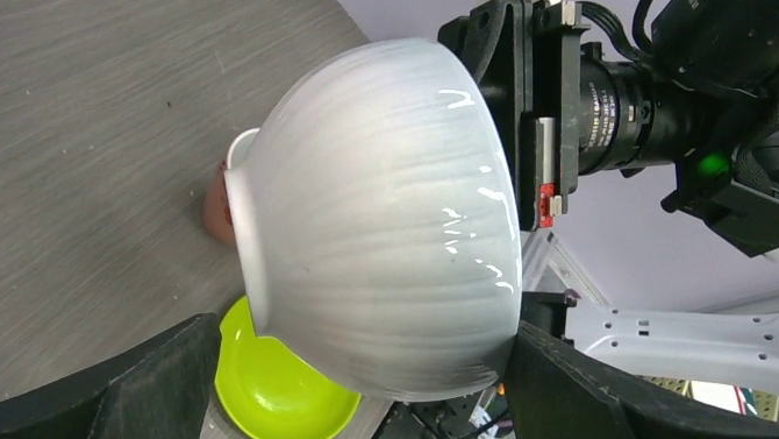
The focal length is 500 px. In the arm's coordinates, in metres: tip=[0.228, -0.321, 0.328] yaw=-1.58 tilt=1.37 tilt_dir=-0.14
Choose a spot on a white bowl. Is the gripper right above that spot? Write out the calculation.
White bowl: at (370, 185)
Where the gripper would land: (354, 325)
Offset right in the image ~ -0.021 m, after correcting for the viewing angle (in raw pixels, the point is right of the landing spot)
Offset up in the image ~ 0.019 m
Image right, in the arm's axes = (cos(yaw), sin(yaw)) = (cos(-1.58), sin(-1.58)) = (-0.009, -1.000)
Image up, in the arm's axes = (-sin(yaw), cos(yaw)) = (1.000, -0.009)
Move = offset right * image right + offset up * image up = -0.021 * (-0.009, -1.000) + 0.019 * (1.000, -0.009) = (0.019, 0.021) m
New position = tip + move = (0.228, -0.321) + (0.019, 0.021) = (0.247, -0.300) m
Length of the move = sqrt(0.019**2 + 0.021**2) = 0.028 m
Lined up (within 0.02 m)? 0.028 >= 0.02, so no
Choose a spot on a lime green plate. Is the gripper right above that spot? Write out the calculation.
Lime green plate: at (284, 404)
Where the gripper would land: (354, 325)
Offset right in the image ~ 0.116 m, after correcting for the viewing angle (in raw pixels, the point is left of the landing spot)
Offset up in the image ~ 0.036 m, after correcting for the viewing angle (in raw pixels, the point is below the landing spot)
Image right, in the arm's axes = (cos(yaw), sin(yaw)) = (cos(-1.58), sin(-1.58)) = (-0.009, -1.000)
Image up, in the arm's axes = (-sin(yaw), cos(yaw)) = (1.000, -0.009)
Move = offset right * image right + offset up * image up = 0.116 * (-0.009, -1.000) + 0.036 * (1.000, -0.009) = (0.035, -0.116) m
New position = tip + move = (0.228, -0.321) + (0.035, -0.116) = (0.263, -0.437) m
Length of the move = sqrt(0.035**2 + (-0.116)**2) = 0.121 m
Lined up (within 0.02 m)? 0.121 >= 0.02, so no
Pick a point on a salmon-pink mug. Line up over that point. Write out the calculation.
Salmon-pink mug: at (219, 227)
Where the gripper would land: (354, 325)
Offset right in the image ~ 0.027 m, after correcting for the viewing angle (in raw pixels, the point is left of the landing spot)
Offset up in the image ~ 0.176 m
Image right, in the arm's axes = (cos(yaw), sin(yaw)) = (cos(-1.58), sin(-1.58)) = (-0.009, -1.000)
Image up, in the arm's axes = (-sin(yaw), cos(yaw)) = (1.000, -0.009)
Move = offset right * image right + offset up * image up = 0.027 * (-0.009, -1.000) + 0.176 * (1.000, -0.009) = (0.176, -0.029) m
New position = tip + move = (0.228, -0.321) + (0.176, -0.029) = (0.404, -0.350) m
Length of the move = sqrt(0.176**2 + (-0.029)**2) = 0.178 m
Lined up to begin with (within 0.02 m)? 0.178 >= 0.02, so no
